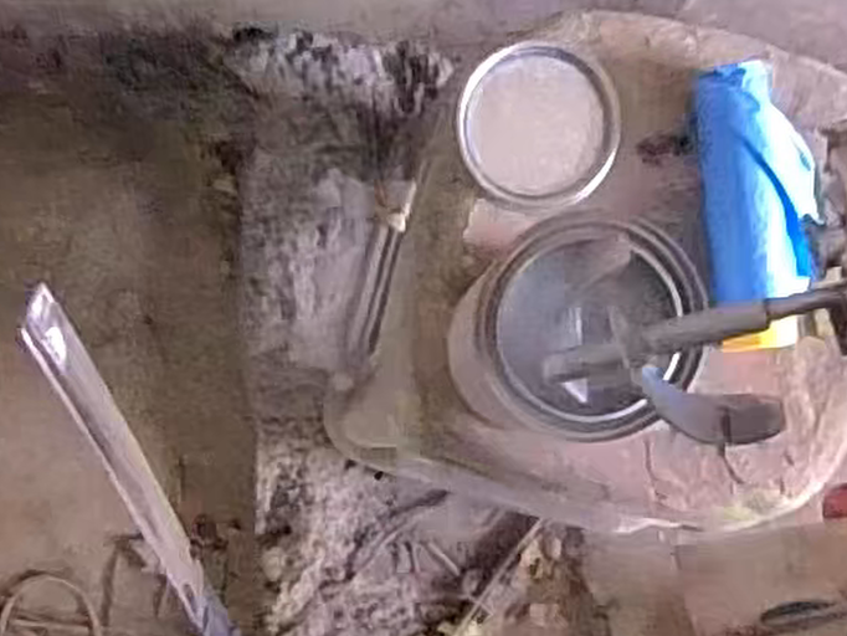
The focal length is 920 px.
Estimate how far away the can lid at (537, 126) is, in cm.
54.2
